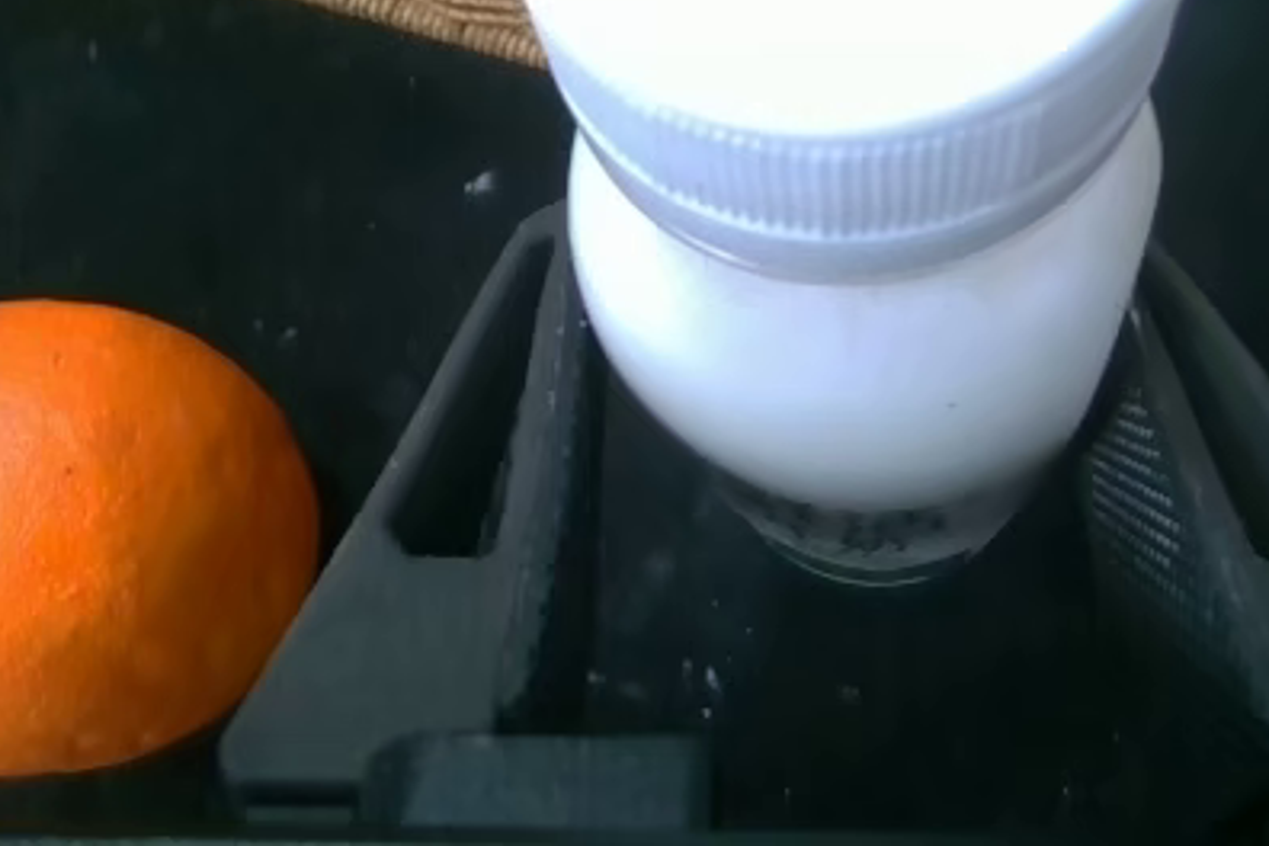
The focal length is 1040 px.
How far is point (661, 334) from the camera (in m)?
0.081
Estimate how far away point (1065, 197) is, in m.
0.063
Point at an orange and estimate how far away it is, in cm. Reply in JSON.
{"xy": [30, 572], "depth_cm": 13.8}
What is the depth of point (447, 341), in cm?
21.3
